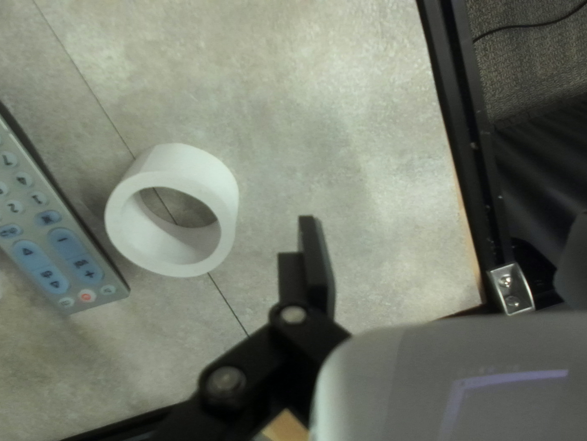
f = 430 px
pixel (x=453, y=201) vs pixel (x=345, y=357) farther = pixel (x=453, y=201)
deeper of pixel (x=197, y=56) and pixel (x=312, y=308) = pixel (x=197, y=56)
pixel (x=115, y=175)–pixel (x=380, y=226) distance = 16.1 cm
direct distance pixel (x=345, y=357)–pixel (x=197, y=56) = 18.6 cm
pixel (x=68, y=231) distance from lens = 24.0 cm
